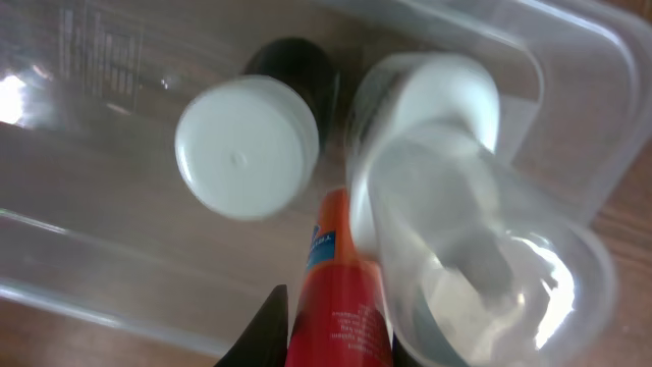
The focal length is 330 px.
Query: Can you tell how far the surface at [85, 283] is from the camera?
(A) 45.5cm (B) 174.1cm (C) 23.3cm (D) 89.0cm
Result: (C)
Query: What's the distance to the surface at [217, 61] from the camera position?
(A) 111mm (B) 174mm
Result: (B)
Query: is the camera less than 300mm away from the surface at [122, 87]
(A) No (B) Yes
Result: (B)
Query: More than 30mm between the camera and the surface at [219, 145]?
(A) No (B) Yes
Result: (B)
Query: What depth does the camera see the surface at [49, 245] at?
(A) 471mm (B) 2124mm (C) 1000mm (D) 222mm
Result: (D)
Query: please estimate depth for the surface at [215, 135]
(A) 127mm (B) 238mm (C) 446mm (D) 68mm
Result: (D)
